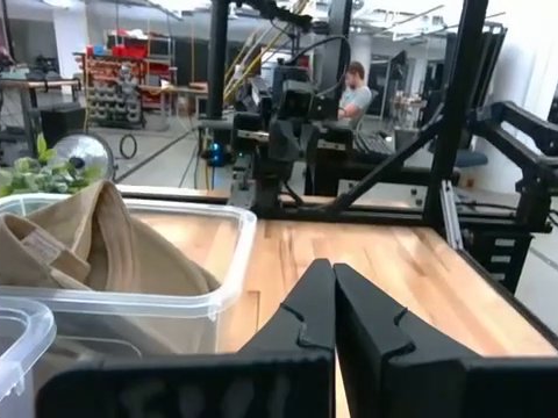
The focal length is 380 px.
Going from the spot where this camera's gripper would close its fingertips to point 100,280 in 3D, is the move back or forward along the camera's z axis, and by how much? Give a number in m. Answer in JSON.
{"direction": "forward", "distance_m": 0.208}

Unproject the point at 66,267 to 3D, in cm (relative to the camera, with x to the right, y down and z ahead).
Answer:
(-15.8, 4.4, 28.9)

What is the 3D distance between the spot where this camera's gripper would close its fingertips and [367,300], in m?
0.030

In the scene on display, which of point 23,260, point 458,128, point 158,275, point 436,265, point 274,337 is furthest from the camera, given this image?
point 458,128

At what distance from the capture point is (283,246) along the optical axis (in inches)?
21.93

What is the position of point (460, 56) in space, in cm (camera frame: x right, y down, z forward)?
(34.2, -28.7, 68.6)

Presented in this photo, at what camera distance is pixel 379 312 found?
72mm

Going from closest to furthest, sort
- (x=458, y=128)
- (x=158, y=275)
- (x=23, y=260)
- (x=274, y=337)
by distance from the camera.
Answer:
(x=274, y=337) → (x=23, y=260) → (x=158, y=275) → (x=458, y=128)

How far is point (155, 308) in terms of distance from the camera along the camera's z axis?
236 mm

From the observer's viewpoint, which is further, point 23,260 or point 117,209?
point 117,209

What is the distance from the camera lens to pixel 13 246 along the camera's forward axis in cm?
25.7

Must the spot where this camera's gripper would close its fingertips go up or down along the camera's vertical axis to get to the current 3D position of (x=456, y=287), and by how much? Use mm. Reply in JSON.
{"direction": "down", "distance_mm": 83}

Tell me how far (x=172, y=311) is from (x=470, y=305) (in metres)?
0.364

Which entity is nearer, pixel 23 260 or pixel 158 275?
pixel 23 260

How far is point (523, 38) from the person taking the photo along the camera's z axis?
345.1 cm

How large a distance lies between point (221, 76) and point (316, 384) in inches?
44.48

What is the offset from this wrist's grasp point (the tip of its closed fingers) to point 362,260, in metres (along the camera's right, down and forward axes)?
(0.103, 0.054, 0.425)

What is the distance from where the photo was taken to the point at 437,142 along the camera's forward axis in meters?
0.743

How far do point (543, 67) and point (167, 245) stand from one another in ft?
13.897

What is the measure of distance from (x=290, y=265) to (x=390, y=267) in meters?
0.140

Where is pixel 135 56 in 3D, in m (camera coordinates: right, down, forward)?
(-1.535, -1.640, 4.136)

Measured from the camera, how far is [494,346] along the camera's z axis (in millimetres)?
375

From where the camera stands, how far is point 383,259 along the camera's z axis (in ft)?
1.766

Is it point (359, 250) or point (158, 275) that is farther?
point (359, 250)

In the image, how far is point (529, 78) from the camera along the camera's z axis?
3.504 meters

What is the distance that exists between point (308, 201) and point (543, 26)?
3936 mm

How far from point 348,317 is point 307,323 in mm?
17
